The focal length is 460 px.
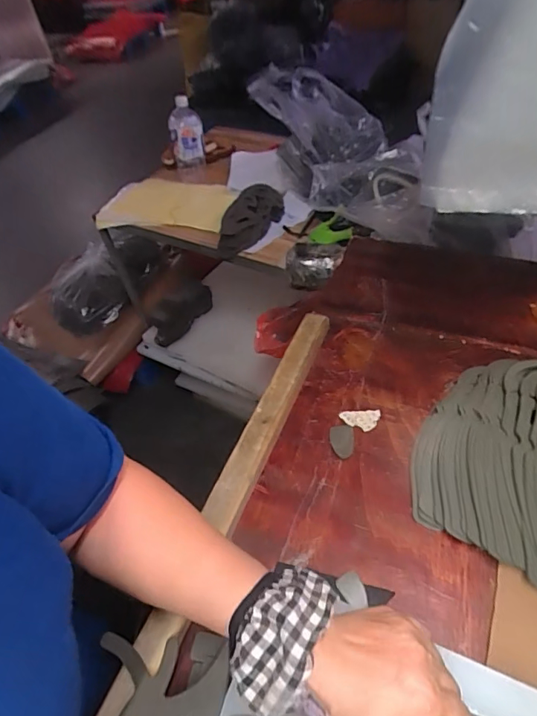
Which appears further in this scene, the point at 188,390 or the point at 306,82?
the point at 188,390

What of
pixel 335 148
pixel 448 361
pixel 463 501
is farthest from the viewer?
pixel 335 148

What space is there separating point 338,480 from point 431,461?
9.8 centimetres

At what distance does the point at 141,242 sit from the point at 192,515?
4.372 ft

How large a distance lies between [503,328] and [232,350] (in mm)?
963

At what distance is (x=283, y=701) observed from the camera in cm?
28.2

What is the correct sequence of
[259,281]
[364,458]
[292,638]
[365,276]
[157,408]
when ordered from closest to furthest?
[292,638]
[364,458]
[365,276]
[259,281]
[157,408]

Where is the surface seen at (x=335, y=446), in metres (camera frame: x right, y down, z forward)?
(0.073, 0.096, 0.503)

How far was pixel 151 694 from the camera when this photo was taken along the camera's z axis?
34.9cm

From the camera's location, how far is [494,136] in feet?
1.361

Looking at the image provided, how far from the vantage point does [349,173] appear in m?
0.928

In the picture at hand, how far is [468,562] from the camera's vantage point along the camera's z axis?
415mm

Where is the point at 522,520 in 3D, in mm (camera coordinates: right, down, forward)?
(221, 141, 400)

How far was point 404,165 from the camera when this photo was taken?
861 millimetres

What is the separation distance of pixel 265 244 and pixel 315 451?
701 mm

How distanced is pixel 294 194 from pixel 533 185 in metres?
0.808

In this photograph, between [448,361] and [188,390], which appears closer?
[448,361]

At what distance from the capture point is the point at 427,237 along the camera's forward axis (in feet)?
2.645

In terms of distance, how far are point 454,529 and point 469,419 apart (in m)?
0.120

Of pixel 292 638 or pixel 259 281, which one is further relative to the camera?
pixel 259 281

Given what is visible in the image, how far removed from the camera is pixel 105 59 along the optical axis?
2393 mm

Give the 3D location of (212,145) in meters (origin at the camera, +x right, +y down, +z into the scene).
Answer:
(-0.156, -0.590, 1.278)

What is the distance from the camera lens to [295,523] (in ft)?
1.487
